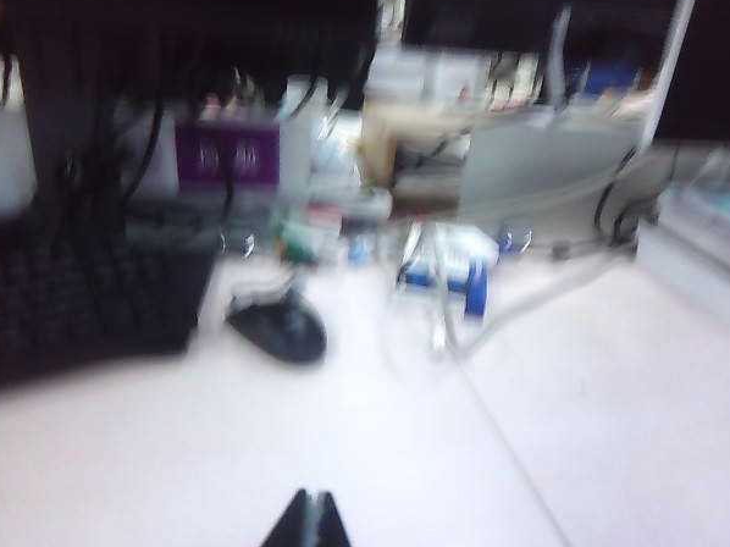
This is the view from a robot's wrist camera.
Tell me which of pixel (293, 65) and pixel (88, 363) is more distant from the lens.
A) pixel (88, 363)
B) pixel (293, 65)
=> B
Pixel (551, 183) vs pixel (620, 313): is the first one nearer the camera?
A) Yes
B) No
=> B
depth from camera for pixel (408, 3)
A) 14 inches
B) 30 inches
=> B
Give me the range from the camera to pixel (3, 327).
A) 29 inches
B) 16 inches
=> B
If I drew a straight line from pixel (293, 65) to pixel (233, 344), how long would it be?
A) 8 inches
B) 15 inches
=> B
